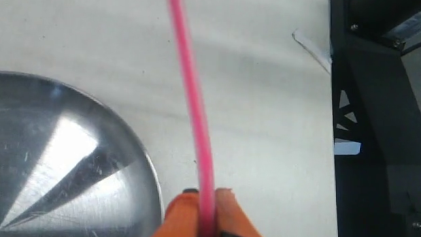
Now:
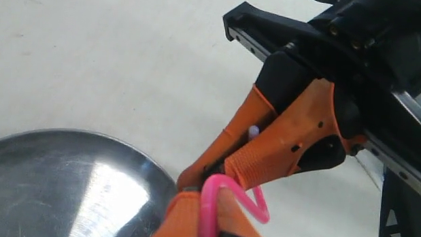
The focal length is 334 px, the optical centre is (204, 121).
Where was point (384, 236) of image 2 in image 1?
[338, 118]
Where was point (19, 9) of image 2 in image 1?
out of view
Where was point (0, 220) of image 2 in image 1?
out of view
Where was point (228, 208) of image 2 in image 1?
on the gripper
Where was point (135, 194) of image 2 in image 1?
[69, 131]
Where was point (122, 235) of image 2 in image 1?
[64, 178]
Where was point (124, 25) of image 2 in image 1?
out of view
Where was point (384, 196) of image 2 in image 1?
[334, 78]
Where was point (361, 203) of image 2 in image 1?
[312, 89]
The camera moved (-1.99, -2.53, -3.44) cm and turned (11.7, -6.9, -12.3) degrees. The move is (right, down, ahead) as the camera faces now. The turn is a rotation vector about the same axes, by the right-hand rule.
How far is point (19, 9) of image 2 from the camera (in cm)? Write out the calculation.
Same point in image 1: out of view, so can't triangulate
Estimated depth ≈ 40.2 cm
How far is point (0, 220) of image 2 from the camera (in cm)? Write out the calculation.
Same point in image 1: out of view, so can't triangulate
Estimated depth ≈ 30.0 cm
